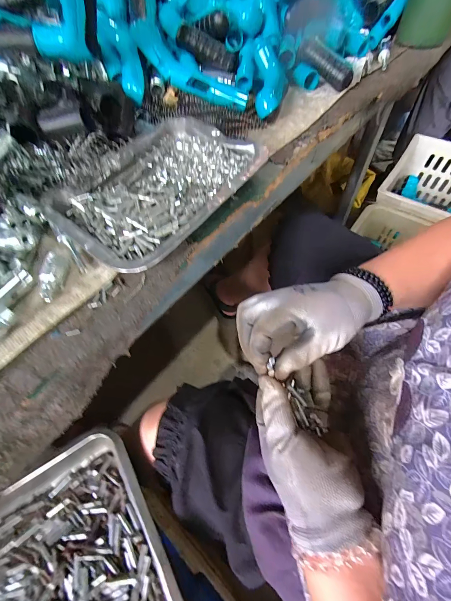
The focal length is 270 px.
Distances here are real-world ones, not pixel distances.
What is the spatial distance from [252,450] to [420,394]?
7.24 inches

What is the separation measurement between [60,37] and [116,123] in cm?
11.7

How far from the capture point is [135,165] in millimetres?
380

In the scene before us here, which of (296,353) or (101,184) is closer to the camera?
(296,353)

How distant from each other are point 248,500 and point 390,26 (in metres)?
0.894

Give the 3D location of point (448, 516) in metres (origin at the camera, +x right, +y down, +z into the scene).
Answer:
(0.116, 0.112, 0.140)

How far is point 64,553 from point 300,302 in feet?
1.232

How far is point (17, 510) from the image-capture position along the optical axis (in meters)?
0.329

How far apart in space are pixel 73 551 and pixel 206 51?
0.711 m

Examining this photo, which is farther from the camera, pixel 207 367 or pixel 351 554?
pixel 207 367

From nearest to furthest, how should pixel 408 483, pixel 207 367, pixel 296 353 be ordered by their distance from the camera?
pixel 408 483 < pixel 296 353 < pixel 207 367

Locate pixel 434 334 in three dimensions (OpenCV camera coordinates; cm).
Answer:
(15.3, 2.5, 19.7)

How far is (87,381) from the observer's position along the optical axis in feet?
0.863

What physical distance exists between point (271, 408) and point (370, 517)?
117 millimetres

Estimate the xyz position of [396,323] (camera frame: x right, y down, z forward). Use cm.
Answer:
(22.6, 3.0, 35.7)

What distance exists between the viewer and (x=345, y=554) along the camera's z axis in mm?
198

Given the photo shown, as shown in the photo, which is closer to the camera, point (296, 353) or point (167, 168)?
point (296, 353)

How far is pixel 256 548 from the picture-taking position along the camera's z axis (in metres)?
0.272

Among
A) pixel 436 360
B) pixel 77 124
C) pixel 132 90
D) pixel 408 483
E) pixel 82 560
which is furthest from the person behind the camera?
pixel 132 90

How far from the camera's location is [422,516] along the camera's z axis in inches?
5.88

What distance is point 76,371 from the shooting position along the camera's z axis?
0.248m

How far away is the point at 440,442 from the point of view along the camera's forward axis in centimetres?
15.9

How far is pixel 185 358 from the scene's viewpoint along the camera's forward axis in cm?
81.8
